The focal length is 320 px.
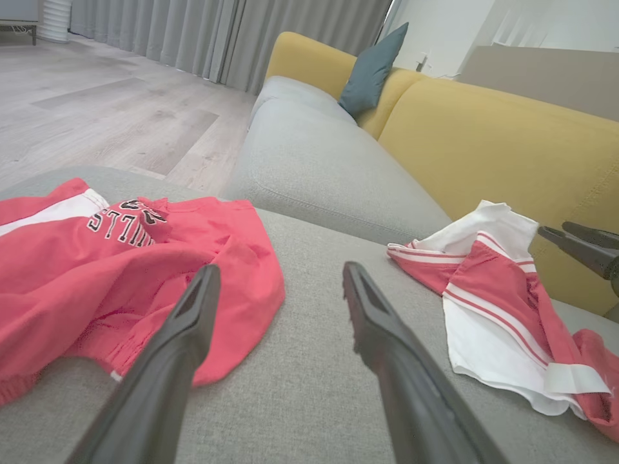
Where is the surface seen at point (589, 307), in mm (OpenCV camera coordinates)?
(626, 170, 731)

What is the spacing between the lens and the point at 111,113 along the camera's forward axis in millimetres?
1530

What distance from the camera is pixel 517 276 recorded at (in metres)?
0.36

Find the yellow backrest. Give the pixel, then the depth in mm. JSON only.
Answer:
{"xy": [511, 148], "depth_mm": 798}

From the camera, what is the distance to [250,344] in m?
0.22

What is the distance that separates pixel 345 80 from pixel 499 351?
2624 millimetres

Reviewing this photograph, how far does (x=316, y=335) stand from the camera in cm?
25.6

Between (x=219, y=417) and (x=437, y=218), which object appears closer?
(x=219, y=417)

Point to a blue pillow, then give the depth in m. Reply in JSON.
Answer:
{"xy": [372, 71], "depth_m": 1.765}

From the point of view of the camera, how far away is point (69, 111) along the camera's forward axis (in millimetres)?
1364

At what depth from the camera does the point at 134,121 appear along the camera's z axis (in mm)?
1558

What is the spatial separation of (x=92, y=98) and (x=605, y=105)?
2.16 meters

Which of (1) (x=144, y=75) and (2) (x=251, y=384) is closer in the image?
(2) (x=251, y=384)

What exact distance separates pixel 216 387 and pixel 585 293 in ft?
2.71

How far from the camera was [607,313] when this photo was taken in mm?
761

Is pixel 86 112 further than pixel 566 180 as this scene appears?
Yes

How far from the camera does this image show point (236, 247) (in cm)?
25.1

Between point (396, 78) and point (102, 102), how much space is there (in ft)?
5.15

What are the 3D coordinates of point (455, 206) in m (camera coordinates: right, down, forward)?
(0.401, -0.069, 0.910)
